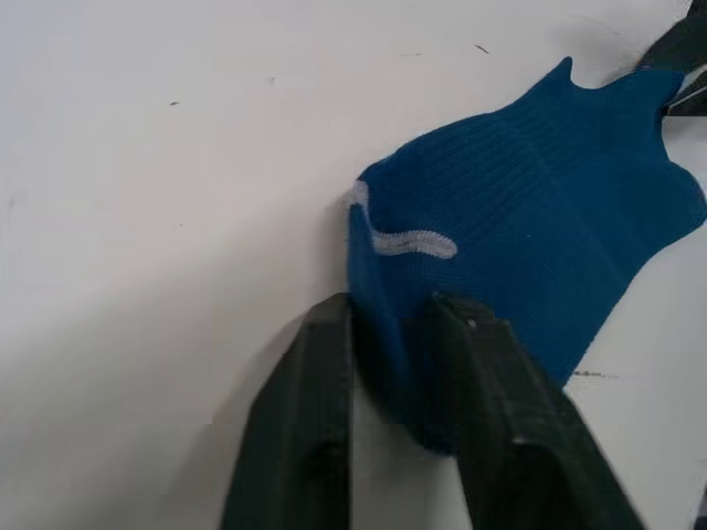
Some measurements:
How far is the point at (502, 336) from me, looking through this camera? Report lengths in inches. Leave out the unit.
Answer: 3.0
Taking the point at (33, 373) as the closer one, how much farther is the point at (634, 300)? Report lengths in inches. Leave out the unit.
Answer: 2.4
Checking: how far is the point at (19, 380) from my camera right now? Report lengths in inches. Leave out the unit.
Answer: 2.8
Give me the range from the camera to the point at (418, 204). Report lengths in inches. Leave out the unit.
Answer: 4.5
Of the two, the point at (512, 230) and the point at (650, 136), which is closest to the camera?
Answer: point at (512, 230)
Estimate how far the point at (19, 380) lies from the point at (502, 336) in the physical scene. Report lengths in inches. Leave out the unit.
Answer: 3.2
